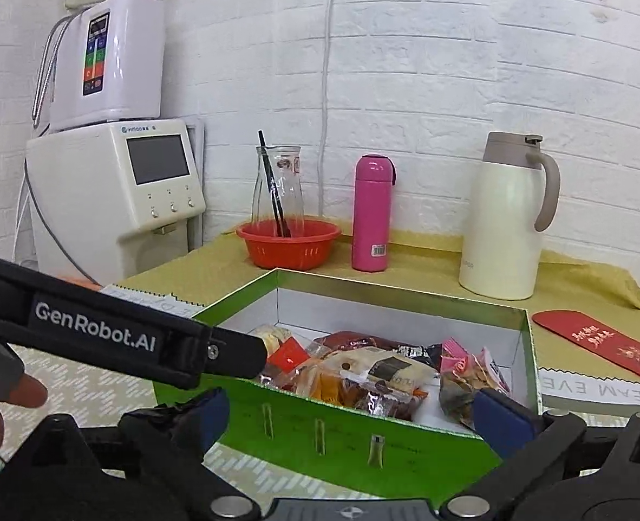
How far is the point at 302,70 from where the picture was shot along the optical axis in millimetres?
754

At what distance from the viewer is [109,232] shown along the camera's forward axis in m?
0.738

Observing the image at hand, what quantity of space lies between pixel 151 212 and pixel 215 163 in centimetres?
20.9

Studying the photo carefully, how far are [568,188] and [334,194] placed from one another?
17.47 inches

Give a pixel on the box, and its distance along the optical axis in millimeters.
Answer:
[352,437], 221 millimeters

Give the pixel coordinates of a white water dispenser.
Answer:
[119, 193]

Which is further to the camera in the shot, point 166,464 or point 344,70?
point 344,70

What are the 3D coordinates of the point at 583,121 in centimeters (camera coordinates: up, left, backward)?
(25.4, -45.3, -57.0)

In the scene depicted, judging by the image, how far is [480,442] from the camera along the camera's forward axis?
18.7 centimetres

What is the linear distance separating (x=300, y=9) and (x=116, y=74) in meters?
0.394

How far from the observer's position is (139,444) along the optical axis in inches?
2.80

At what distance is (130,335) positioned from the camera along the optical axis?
0.311 ft

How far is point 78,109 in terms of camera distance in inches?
28.94

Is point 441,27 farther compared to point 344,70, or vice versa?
point 344,70

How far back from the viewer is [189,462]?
68mm

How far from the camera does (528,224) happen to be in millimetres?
553

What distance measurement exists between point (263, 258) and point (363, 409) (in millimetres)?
459

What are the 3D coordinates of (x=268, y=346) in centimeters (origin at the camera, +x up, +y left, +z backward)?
(-6.3, 3.9, -29.3)

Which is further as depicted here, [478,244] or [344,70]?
[344,70]
